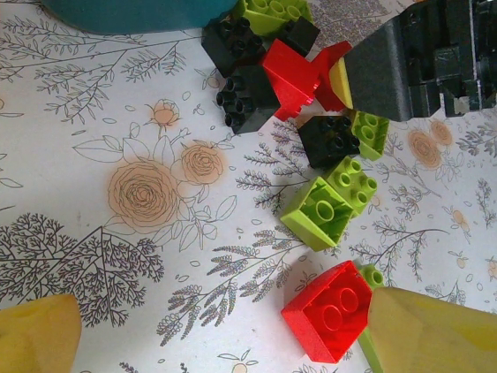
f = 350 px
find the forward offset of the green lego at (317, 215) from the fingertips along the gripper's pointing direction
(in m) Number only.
0.104
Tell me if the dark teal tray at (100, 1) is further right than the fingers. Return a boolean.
false
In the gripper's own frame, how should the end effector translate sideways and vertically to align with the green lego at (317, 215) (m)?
right: 0.056 / down: 0.034
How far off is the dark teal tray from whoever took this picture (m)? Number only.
0.185
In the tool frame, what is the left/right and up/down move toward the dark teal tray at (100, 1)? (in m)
left: 0.066 / up: 0.079
